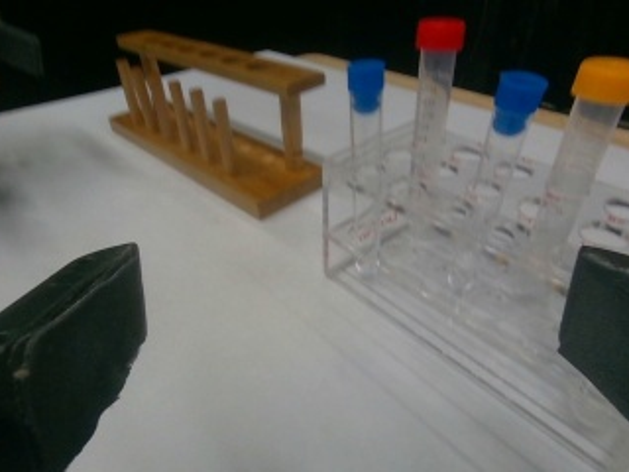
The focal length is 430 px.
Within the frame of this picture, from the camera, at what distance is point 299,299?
23.3 centimetres

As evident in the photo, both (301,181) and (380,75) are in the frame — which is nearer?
(380,75)

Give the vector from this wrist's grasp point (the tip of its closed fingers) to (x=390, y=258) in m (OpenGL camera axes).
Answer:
(0.032, -0.005, -0.112)

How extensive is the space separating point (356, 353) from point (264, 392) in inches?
1.85

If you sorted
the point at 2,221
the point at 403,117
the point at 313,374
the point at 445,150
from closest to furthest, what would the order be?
1. the point at 313,374
2. the point at 445,150
3. the point at 2,221
4. the point at 403,117

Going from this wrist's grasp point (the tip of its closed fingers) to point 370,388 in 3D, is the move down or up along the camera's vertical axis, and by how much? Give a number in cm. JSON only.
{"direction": "down", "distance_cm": 6.0}

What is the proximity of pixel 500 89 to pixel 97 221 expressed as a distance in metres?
0.269

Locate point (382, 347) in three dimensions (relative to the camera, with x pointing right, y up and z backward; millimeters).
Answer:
(33, -53, -206)

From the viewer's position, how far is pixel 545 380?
17.6cm

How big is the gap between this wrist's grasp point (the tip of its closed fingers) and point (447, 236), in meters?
0.072

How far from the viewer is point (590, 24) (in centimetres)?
179.7

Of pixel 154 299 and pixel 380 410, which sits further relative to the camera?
pixel 154 299

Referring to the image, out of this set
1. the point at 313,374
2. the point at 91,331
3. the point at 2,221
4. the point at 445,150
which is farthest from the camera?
the point at 2,221

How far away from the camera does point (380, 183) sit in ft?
0.642

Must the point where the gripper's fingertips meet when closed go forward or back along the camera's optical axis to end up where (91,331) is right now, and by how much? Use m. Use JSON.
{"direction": "back", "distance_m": 0.046}

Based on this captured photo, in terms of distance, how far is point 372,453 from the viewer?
164 mm

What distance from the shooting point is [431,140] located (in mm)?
222

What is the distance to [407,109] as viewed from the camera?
1.514 ft

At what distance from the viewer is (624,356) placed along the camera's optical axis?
0.073 m

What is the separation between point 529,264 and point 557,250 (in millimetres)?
15

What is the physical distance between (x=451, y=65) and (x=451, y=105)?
0.285m

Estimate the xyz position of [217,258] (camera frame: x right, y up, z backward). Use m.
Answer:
(-0.060, -0.014, -0.264)

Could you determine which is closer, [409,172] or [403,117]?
[409,172]

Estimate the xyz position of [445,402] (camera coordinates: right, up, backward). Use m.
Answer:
(0.055, -0.070, -0.181)

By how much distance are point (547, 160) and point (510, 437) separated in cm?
26.4

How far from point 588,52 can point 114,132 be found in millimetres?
2102

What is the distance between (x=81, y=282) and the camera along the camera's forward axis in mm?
68
